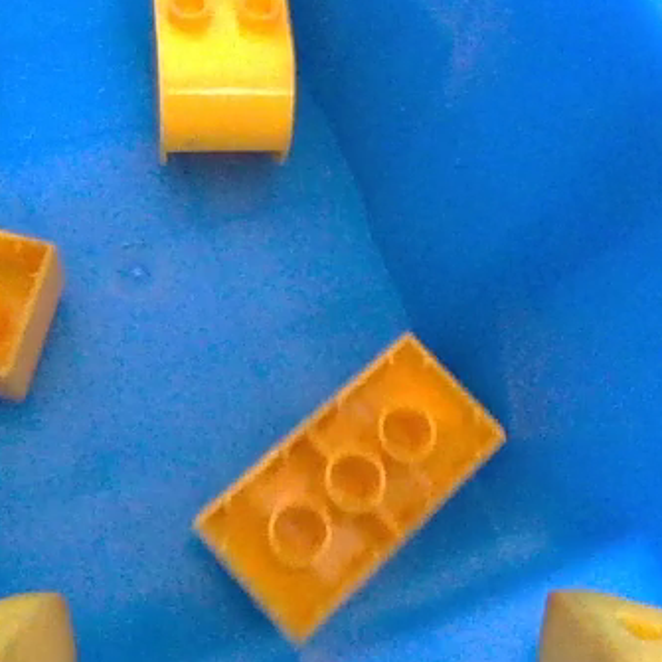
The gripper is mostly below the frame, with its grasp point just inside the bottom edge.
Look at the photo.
In the gripper's forward direction, the gap from the tips to the yellow bricks at (350, 485) measures 6.5 centimeters.
Centering the tool tip on the yellow bricks at (350, 485) calls for a sideways translation of 1.0 centimeters to the right.
